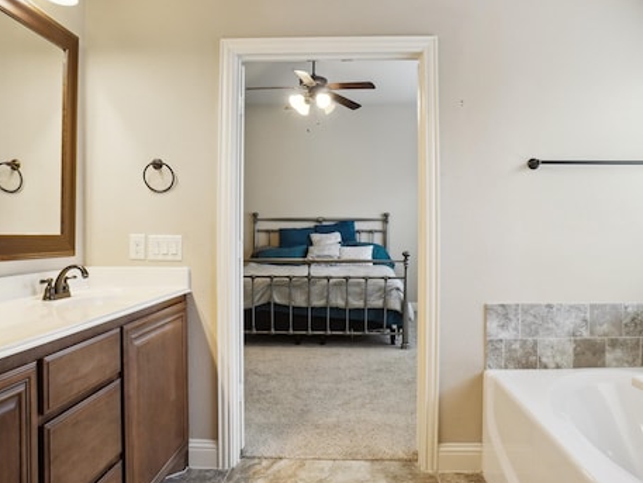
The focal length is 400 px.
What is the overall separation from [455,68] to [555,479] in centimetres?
174

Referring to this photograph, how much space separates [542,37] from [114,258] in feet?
7.72

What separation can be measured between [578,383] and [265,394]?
6.52 feet

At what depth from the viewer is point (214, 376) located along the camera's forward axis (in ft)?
6.56

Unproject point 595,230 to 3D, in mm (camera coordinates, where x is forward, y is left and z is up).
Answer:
(1893, -1335, 54)

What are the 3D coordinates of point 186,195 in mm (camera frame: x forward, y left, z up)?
(2022, 661, 227)

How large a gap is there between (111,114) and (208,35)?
24.4 inches

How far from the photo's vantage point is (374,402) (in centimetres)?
274

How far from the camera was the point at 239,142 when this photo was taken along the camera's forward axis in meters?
2.08

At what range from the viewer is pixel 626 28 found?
1898 mm

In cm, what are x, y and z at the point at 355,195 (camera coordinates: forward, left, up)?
(585, -51, 67)

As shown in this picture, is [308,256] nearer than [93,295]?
No

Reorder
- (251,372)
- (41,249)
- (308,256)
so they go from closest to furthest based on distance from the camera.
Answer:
(41,249) < (251,372) < (308,256)

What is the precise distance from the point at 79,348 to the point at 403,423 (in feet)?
6.08

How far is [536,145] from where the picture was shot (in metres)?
1.91

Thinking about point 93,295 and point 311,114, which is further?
point 311,114

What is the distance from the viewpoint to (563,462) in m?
1.16

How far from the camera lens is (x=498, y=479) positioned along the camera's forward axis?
5.45 feet

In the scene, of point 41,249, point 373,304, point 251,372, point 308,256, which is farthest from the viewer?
point 308,256

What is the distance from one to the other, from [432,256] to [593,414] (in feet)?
3.12

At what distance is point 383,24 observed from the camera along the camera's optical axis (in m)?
1.96

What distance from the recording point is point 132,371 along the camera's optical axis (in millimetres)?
1513

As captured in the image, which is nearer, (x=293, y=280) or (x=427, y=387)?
(x=427, y=387)
